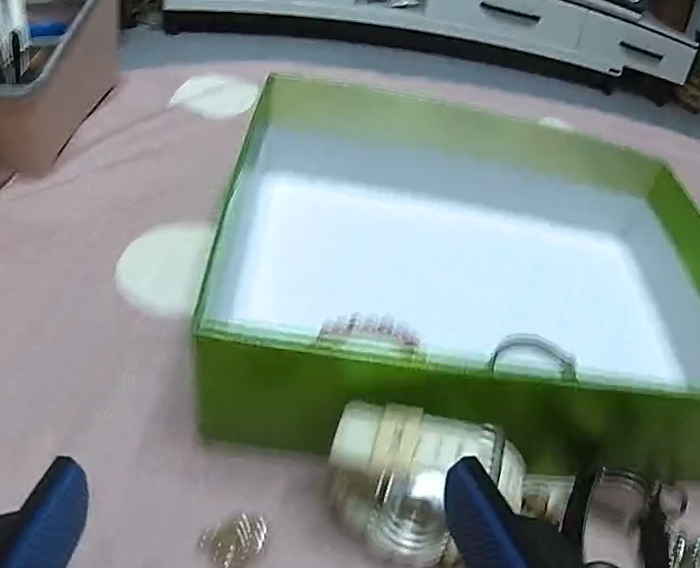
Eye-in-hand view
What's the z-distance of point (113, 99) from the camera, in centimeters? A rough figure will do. Around 42 centimeters.
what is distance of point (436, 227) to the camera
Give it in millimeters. Around 355 millimeters.
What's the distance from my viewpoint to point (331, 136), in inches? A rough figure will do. Around 14 inches.
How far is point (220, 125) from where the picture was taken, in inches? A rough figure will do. Around 16 inches.
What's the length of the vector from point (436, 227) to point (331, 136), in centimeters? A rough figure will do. Around 9 centimeters.
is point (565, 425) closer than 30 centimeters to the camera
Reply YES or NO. YES.
